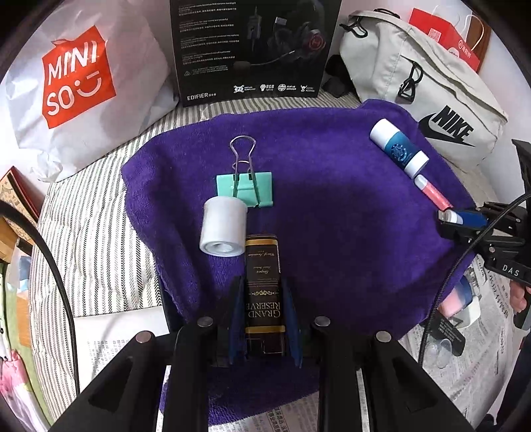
The horizontal direction the white roll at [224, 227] must move in the image to reach the small white cap at [384, 129] is right.
the small white cap at [384, 129] is the destination; in depth from the camera, the white roll goes farther
Horizontal move in the image needed to bring the white roll to the purple towel at [362, 249]: right.
